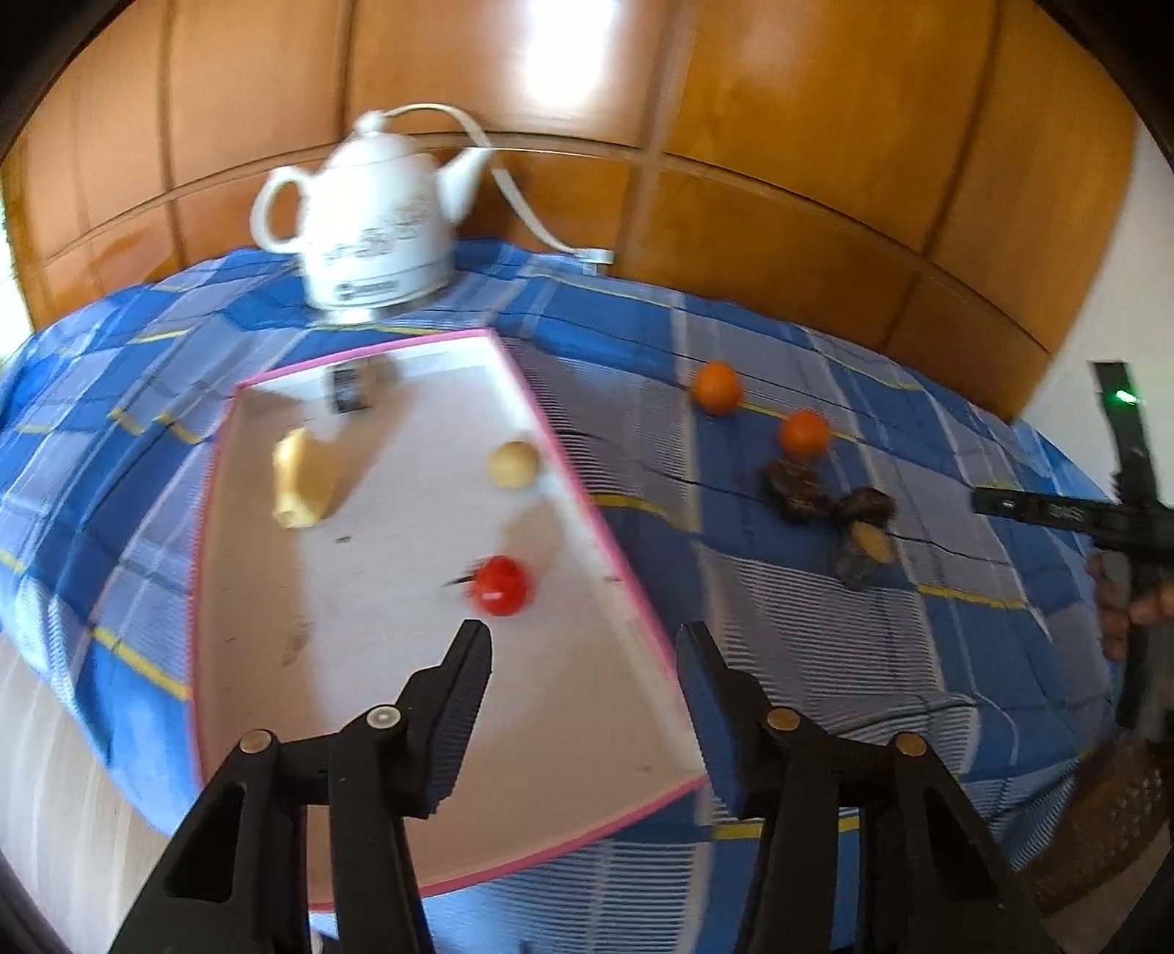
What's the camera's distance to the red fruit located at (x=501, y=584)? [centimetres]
17.7 cm.
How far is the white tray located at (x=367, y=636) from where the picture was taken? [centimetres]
17.4 cm.
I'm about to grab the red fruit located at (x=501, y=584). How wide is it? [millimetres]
24 mm.
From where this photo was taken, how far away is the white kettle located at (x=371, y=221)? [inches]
11.1 in.
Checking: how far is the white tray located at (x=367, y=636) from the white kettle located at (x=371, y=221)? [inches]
12.6 in.
